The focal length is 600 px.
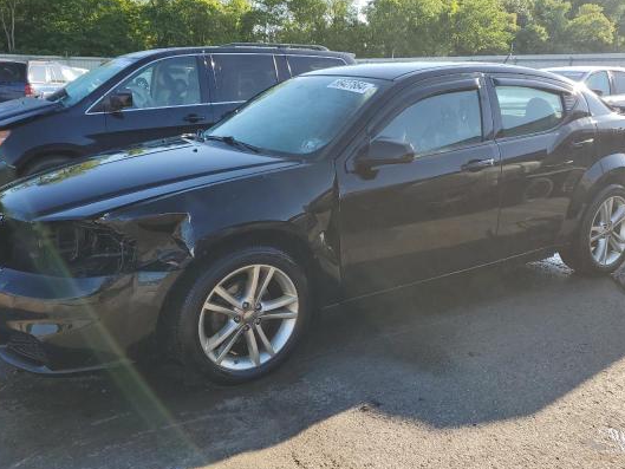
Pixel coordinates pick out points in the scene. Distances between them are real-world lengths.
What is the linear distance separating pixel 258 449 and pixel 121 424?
702 millimetres

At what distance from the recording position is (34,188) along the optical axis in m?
3.32

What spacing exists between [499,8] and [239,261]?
49599 mm

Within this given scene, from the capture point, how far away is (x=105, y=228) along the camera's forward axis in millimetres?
2875

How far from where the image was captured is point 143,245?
289cm

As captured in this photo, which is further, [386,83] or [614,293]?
[614,293]

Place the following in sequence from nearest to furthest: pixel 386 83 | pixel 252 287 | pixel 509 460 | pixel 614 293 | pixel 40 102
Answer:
1. pixel 509 460
2. pixel 252 287
3. pixel 386 83
4. pixel 614 293
5. pixel 40 102

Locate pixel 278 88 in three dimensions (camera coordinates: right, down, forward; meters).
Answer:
(-0.26, -1.10, 4.52)

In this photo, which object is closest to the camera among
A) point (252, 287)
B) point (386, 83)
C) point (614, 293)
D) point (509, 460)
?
point (509, 460)

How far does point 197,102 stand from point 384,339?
3.96 metres

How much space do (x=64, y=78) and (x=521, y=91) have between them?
1278 centimetres

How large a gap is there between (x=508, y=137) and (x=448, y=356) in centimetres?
159

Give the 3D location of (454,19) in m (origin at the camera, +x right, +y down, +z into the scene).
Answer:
(10.25, -15.54, 42.95)

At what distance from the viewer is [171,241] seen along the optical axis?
9.62ft

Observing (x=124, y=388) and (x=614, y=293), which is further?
(x=614, y=293)

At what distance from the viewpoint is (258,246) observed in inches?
125

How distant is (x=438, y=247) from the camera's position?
386 cm

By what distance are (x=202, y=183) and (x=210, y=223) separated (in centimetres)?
26

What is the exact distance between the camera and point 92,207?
2.95 metres

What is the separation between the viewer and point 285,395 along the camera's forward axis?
3.19 metres

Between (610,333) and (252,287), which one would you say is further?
(610,333)

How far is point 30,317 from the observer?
2820 millimetres

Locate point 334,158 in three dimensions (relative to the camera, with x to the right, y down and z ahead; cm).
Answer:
(13, -43, 344)
